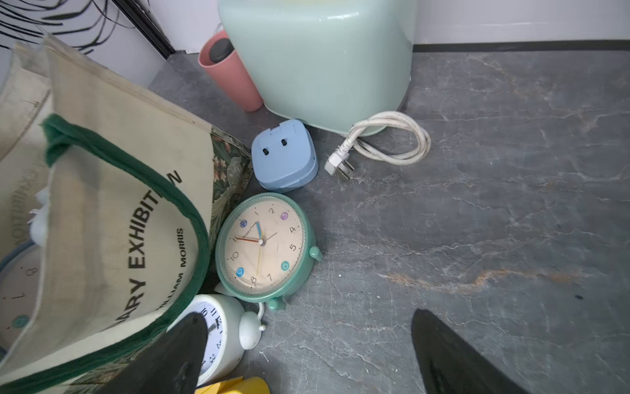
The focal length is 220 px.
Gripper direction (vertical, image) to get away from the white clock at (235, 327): up.
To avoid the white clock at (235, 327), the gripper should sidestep right.
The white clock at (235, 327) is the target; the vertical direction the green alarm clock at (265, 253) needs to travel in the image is down.
